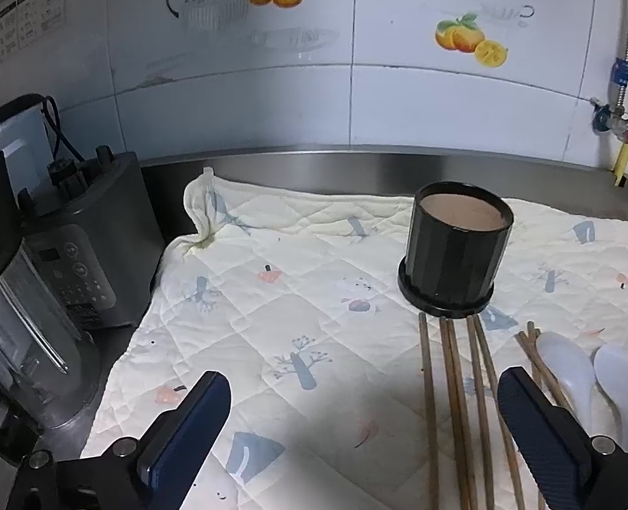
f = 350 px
Operator: Give the depth of the black holder at (455, 250) relative to the camera. Answer in centimeters. A rough figure will do.
Robot: 30
Operator: Measure the spot at (246, 166) to the black holder at (455, 250), straight line. Answer in centimeters. A rough figure will do.
Robot: 28
Operator: Let me know the depth of the quilted cloth at (306, 310). Answer in centimeters. A rough figure will do.
Robot: 37
Operator: How much distance lies between the quilted cloth at (306, 310) and the wooden chopsticks at (457, 424), point to point? Answer in centimeters. A rough figure will do.
Robot: 19
Operator: In this picture, how far from the camera is the wooden chopsticks at (457, 424)? Answer in centimeters. A rough figure will do.
Robot: 25
